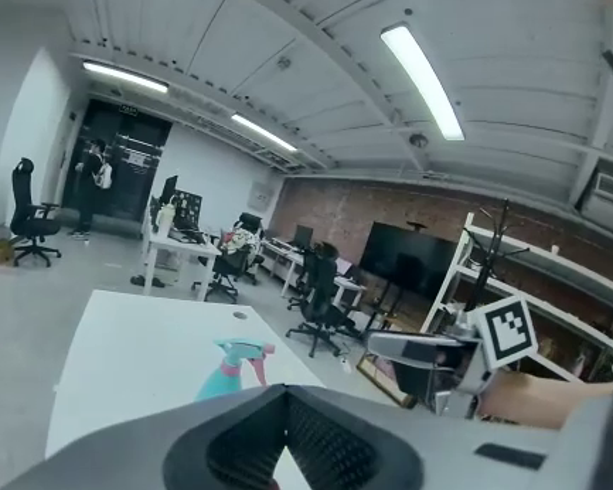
3D dist the spot at <357, 135> to the spot at <474, 268>: 2.65 m.
greater camera distance (the spot at <147, 336>, the spot at <357, 217>): The spot at <357, 217>.
estimated depth of the spot at <438, 200>: 3.18 m.
nearest to cam (the spot at <474, 268>|the spot at <357, 135>): The spot at <474, 268>.
distance camera to the spot at <368, 392>: 1.91 m.
the spot at <350, 194> distance from lens: 4.43 m.
point-to-point distance the spot at <350, 194>–the spot at <438, 200>: 1.73 m.
distance from the spot at <147, 336> to the spot at <368, 392>: 2.26 m.
